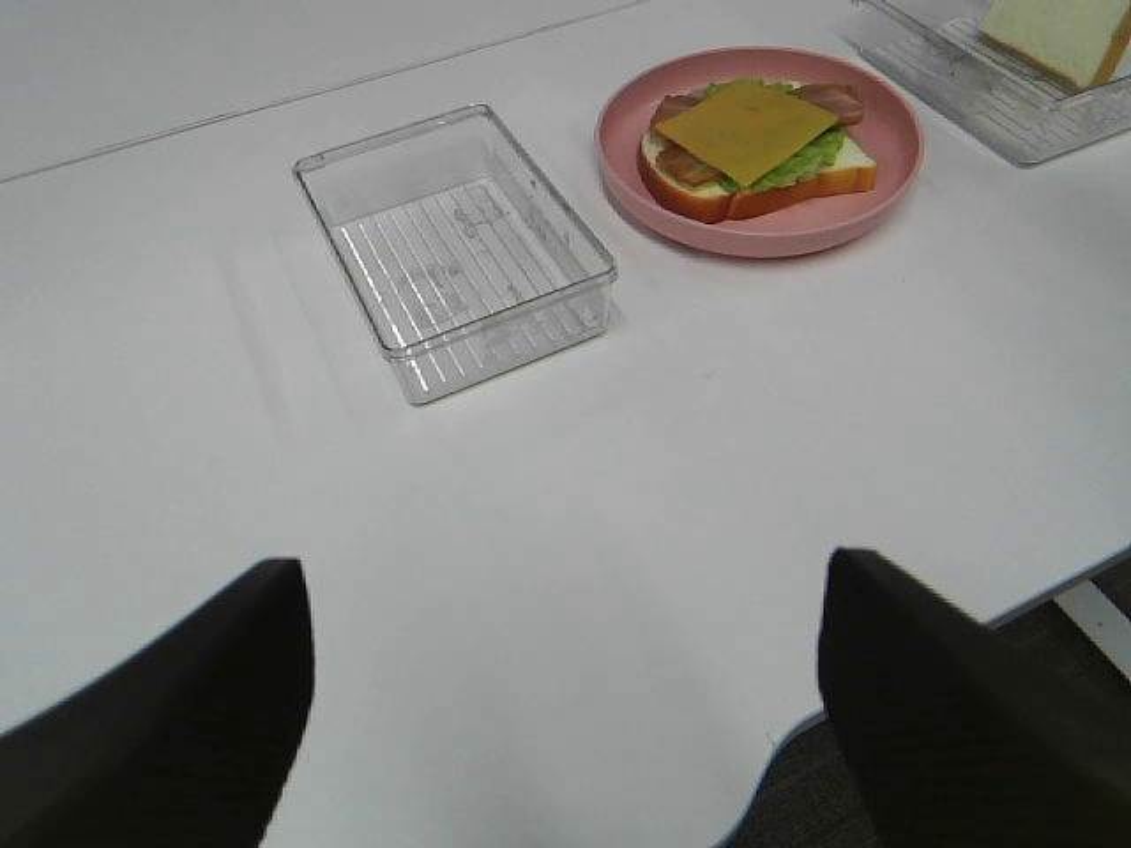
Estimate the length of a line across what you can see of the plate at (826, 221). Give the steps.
True size ≈ 20.4 cm
Opposite edges: (599, 152), (923, 152)
Size in pixels = 923 − 599 = 324 px
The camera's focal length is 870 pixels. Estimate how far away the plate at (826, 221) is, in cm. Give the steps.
Distance from the camera = focal length × true size / size in pixels = 870 × 20.4 / 324 = 54.8 cm
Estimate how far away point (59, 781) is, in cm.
6.8
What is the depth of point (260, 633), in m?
0.100
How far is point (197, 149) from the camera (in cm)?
64.3
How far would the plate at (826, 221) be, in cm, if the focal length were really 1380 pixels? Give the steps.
Distance from the camera = focal length × true size / size in pixels = 1380 × 20.4 / 324 = 86.9 cm
